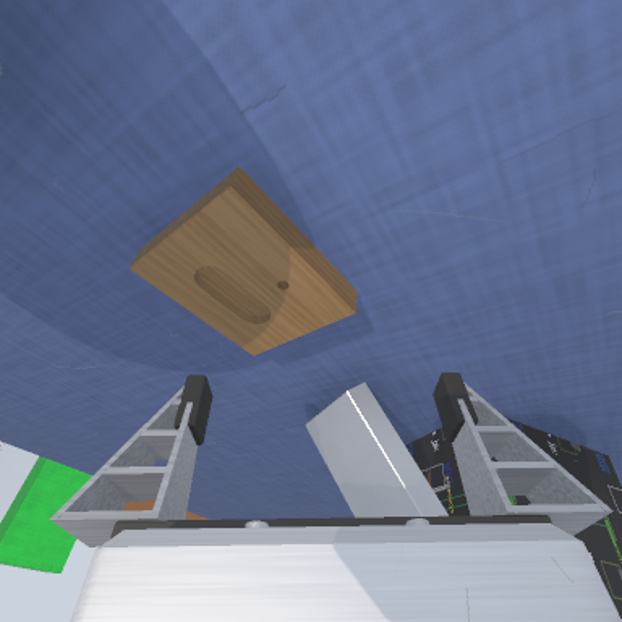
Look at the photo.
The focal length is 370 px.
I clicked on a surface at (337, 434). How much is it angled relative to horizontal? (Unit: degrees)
50°
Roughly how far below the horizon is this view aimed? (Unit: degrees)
41°
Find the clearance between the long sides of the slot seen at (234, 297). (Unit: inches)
0.6 inches
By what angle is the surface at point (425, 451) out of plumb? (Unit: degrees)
0°
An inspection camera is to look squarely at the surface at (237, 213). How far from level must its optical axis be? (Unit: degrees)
90°
